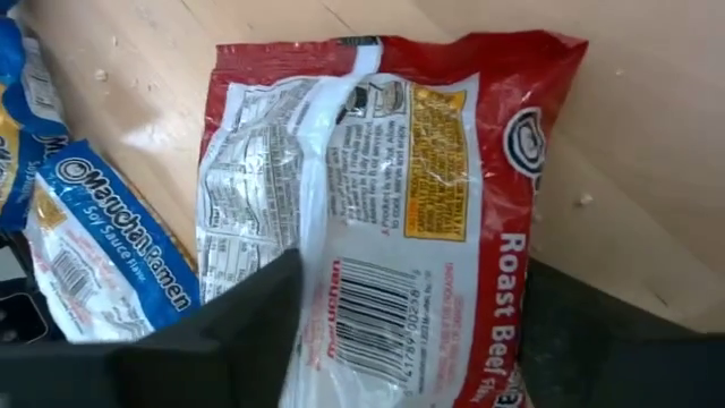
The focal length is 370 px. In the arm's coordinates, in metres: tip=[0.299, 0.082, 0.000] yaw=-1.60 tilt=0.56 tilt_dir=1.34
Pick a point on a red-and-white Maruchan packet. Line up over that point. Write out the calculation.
Red-and-white Maruchan packet: pixel (376, 135)
Going straight down, the gripper lands at: (396, 266)
Offset right in the image ≈ -0.004 m
Offset up in the image ≈ 0.038 m
Image right, in the arm's axes = (cos(yaw), sin(yaw)) = (cos(-1.60), sin(-1.60)) = (-0.029, -1.000)
Image up, in the arm's axes = (-sin(yaw), cos(yaw)) = (1.000, -0.029)
Move = offset right · image right + offset up · image up = -0.004 · (-0.029, -1.000) + 0.038 · (1.000, -0.029) = (0.038, 0.003) m
New position = tip + move = (0.299, 0.082) + (0.038, 0.003) = (0.337, 0.085) m
Length of the move = √(0.038² + 0.003²) = 0.038 m
Lined up before moving (within 0.02 m)? 0.038 ≥ 0.02, so no
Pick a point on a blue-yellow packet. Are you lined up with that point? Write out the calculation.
Blue-yellow packet: pixel (26, 149)
Going straight down, the gripper lands at: (396, 266)
Offset right in the image ≈ -0.248 m
Offset up in the image ≈ 0.021 m
Image right, in the arm's axes = (cos(yaw), sin(yaw)) = (cos(-1.60), sin(-1.60)) = (-0.029, -1.000)
Image up, in the arm's axes = (-sin(yaw), cos(yaw)) = (1.000, -0.029)
Move = offset right · image right + offset up · image up = -0.248 · (-0.029, -1.000) + 0.021 · (1.000, -0.029) = (0.028, 0.247) m
New position = tip + move = (0.299, 0.082) + (0.028, 0.247) = (0.327, 0.329) m
Length of the move = √(0.028² + 0.247²) = 0.249 m
Lined up (within 0.02 m)? 0.249 ≥ 0.02, so no
